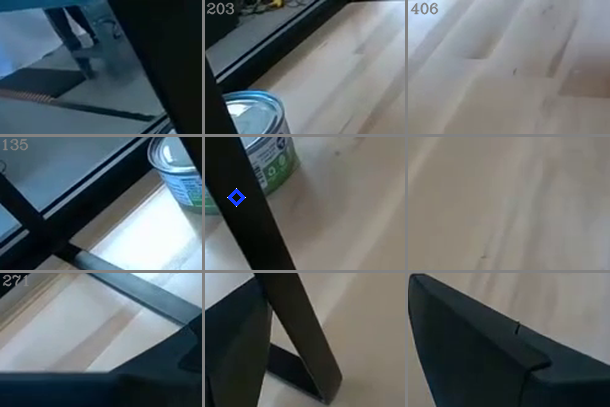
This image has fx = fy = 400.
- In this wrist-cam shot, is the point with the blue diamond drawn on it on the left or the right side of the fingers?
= left
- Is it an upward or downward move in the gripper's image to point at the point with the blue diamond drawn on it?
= up
